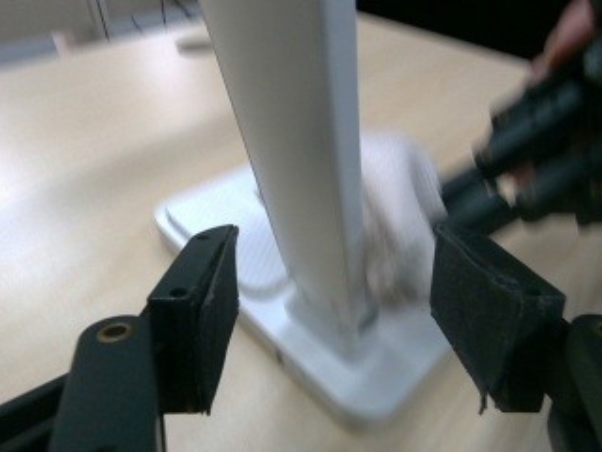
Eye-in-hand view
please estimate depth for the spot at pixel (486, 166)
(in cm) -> About 17.8 centimetres.
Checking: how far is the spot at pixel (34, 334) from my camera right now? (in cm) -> I'd say 20.1 centimetres.
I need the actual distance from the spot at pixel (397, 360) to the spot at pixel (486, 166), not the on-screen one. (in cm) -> Just about 9.3 centimetres.
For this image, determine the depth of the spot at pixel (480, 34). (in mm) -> It's about 1095 millimetres away.
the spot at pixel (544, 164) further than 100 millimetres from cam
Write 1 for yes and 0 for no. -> 1
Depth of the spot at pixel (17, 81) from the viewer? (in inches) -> It's 16.2 inches away.
